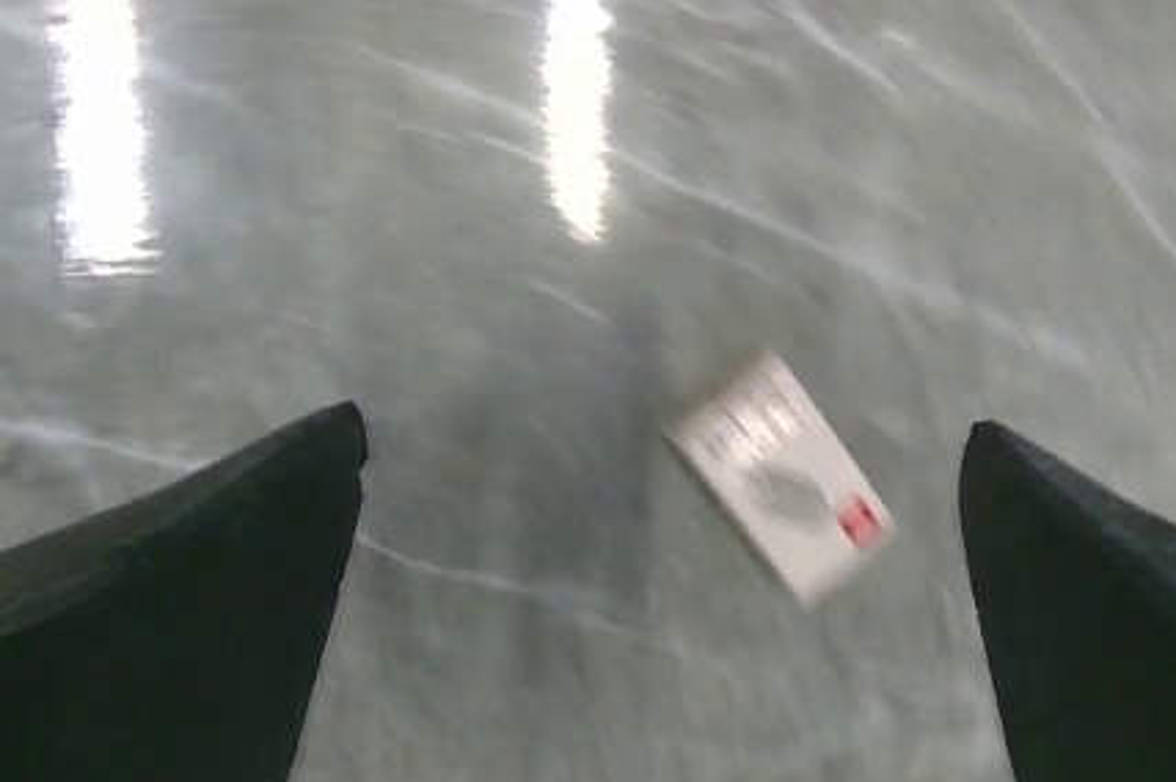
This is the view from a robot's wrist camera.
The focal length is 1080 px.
Tell me how wide the small labelled packet at (764, 444) is. (in m) -> From the image, the width of the small labelled packet at (764, 444) is estimated at 0.031 meters.
Estimate the distance between the camera and the small labelled packet at (764, 444). (in m) -> From the lens, the small labelled packet at (764, 444) is about 0.253 meters away.
What is the longest dimension of the small labelled packet at (764, 444)? (in m) -> Physically, the small labelled packet at (764, 444) is about 0.055 meters in length.
